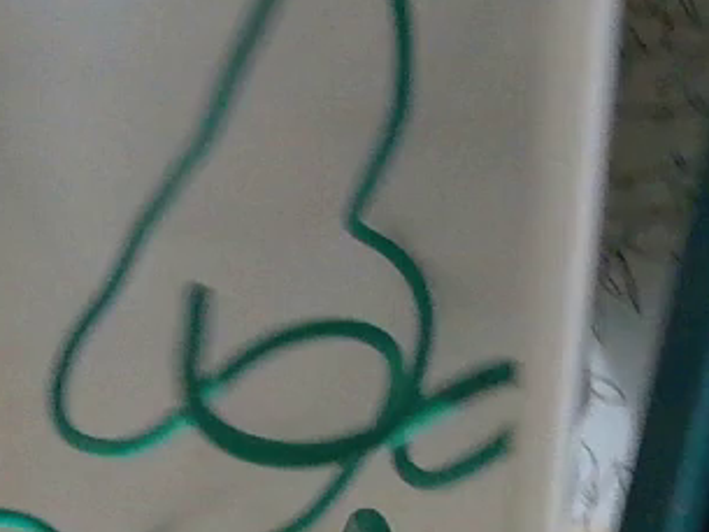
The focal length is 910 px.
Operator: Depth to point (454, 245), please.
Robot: 0.157 m
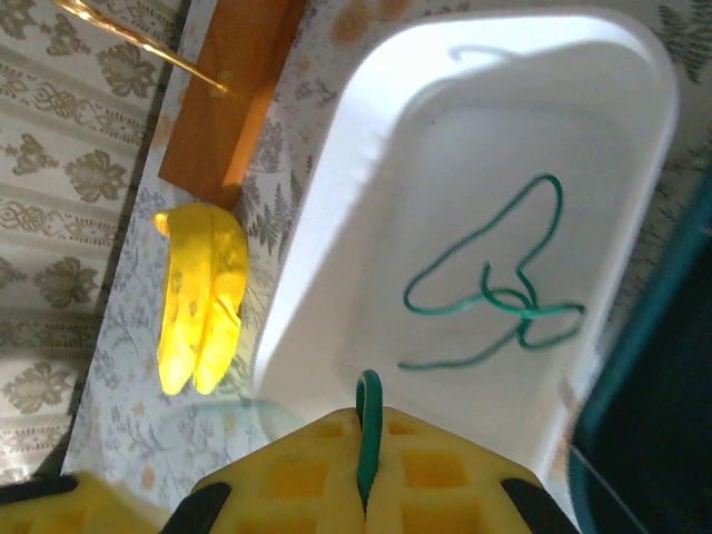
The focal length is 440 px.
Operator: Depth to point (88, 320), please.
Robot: 0.580 m
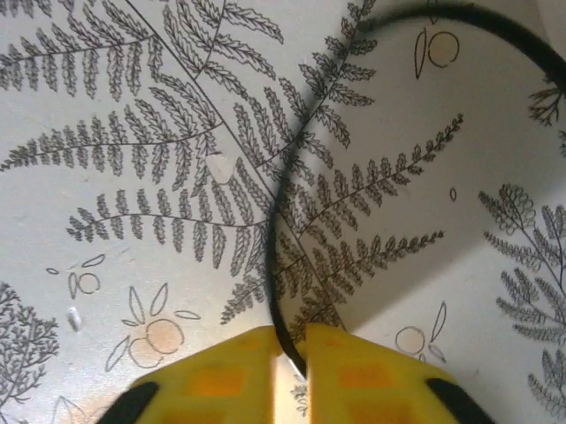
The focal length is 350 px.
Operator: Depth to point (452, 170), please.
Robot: 0.083 m
